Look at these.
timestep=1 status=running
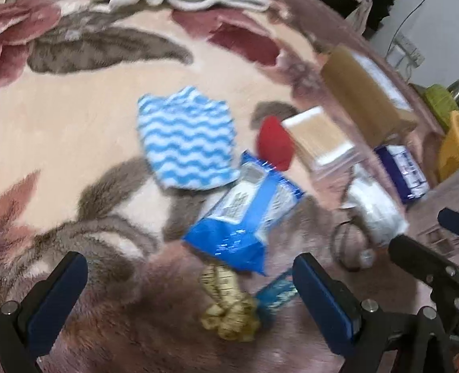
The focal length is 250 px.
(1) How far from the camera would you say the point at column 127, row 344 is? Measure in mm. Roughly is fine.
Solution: 154
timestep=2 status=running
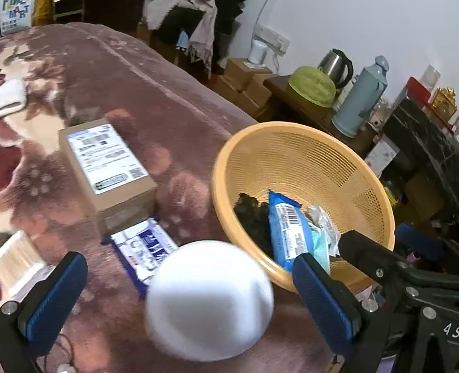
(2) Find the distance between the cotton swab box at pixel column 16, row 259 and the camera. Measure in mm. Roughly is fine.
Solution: 213
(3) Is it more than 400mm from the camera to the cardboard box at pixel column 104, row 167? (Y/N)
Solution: N.
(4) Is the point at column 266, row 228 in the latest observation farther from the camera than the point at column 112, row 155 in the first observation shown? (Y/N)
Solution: Y.
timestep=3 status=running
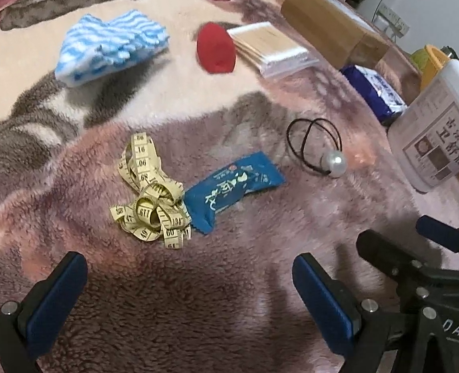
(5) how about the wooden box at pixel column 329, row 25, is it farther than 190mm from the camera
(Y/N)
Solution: Y.
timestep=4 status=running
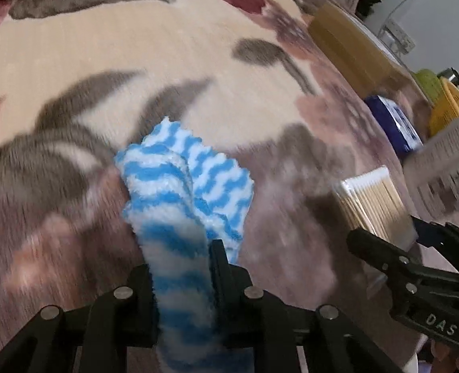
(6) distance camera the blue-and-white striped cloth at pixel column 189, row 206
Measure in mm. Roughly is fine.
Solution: 111
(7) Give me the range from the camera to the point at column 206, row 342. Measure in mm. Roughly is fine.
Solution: 73
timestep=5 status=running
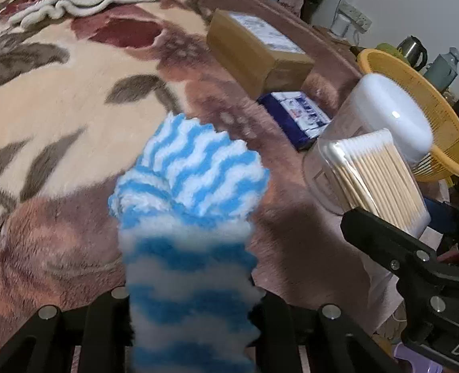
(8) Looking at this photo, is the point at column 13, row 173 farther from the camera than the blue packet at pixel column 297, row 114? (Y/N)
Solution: N.
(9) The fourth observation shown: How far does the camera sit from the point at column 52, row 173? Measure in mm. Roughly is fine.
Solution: 131
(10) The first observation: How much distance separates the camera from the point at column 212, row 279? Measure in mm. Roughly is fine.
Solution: 192
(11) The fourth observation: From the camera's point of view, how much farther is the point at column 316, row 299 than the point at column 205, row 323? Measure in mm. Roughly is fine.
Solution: 83
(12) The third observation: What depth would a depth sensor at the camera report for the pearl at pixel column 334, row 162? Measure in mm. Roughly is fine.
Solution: 194
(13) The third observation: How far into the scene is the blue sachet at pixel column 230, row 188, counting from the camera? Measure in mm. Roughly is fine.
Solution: 164
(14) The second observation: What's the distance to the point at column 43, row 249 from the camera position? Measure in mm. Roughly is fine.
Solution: 252
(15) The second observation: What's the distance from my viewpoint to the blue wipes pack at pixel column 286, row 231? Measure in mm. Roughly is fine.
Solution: 297
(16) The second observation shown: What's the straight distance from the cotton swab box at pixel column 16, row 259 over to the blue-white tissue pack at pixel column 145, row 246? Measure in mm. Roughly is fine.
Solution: 177
